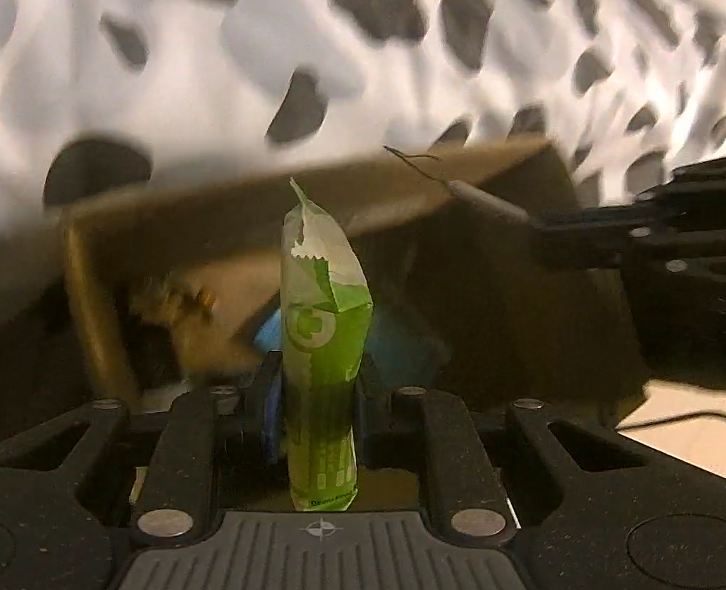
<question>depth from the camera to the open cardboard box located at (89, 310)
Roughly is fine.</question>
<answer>162 millimetres</answer>
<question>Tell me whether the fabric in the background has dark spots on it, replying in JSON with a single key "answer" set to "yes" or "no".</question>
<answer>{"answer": "yes"}</answer>
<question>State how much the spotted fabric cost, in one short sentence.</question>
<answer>I can't tell the fabric's price from a photo.</answer>
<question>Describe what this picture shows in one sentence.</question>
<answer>A black gripper holds a green and white packet upright over an open cardboard box, with another dark gripper-like device holding a thin object at the right and white fabric with dark spots behind.</answer>
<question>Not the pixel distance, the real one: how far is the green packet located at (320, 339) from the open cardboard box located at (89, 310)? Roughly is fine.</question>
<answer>92 millimetres</answer>
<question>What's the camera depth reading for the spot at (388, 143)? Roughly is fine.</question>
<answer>284 millimetres</answer>
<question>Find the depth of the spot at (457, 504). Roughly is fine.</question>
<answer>67 millimetres</answer>
